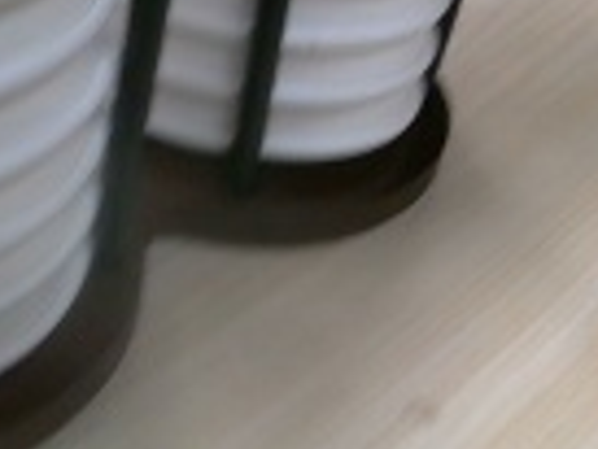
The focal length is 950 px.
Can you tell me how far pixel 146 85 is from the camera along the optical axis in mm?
153

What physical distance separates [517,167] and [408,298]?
0.063 metres

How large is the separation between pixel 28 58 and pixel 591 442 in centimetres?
12.7

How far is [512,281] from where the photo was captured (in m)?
0.216

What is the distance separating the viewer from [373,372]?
18.7 centimetres

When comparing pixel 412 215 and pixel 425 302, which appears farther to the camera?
pixel 412 215

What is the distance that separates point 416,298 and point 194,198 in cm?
5.1

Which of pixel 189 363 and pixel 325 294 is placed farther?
pixel 325 294

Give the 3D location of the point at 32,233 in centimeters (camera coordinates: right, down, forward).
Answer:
(-4.1, 0.1, 14.3)

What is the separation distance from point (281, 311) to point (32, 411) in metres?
0.059

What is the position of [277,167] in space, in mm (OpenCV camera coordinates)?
(-5, -13, 209)

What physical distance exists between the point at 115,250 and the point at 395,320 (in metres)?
0.060

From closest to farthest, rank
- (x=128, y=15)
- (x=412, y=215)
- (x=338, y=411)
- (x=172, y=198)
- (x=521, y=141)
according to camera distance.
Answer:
(x=128, y=15) < (x=338, y=411) < (x=172, y=198) < (x=412, y=215) < (x=521, y=141)

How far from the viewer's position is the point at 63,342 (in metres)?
0.162

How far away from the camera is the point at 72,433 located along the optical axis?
162 millimetres

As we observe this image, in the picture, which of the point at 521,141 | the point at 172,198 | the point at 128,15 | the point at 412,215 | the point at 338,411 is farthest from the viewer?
the point at 521,141

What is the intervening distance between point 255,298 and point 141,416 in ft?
0.127

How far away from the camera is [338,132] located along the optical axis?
20.3 cm

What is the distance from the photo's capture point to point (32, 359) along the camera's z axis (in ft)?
0.518

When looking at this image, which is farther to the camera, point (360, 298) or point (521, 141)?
point (521, 141)

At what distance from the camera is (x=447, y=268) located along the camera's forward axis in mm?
215

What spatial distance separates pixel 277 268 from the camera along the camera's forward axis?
0.204m

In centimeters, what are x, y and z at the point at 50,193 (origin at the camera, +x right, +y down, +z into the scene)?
(-3.8, -0.5, 14.2)
